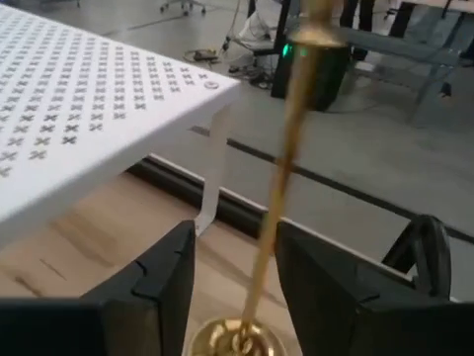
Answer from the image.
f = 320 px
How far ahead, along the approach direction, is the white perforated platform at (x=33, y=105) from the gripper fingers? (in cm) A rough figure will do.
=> roughly 8 cm
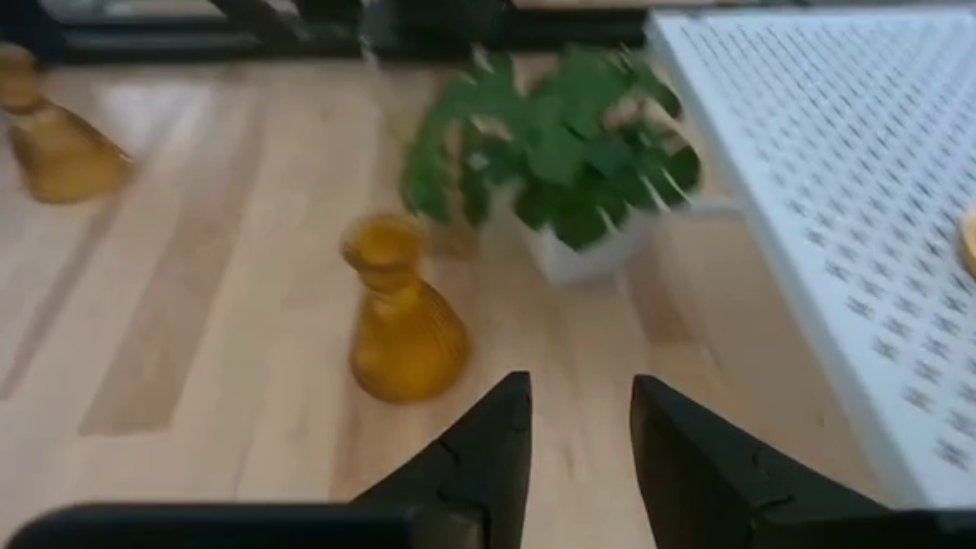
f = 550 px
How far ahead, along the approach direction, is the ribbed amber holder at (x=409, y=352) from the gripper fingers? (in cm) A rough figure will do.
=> roughly 17 cm
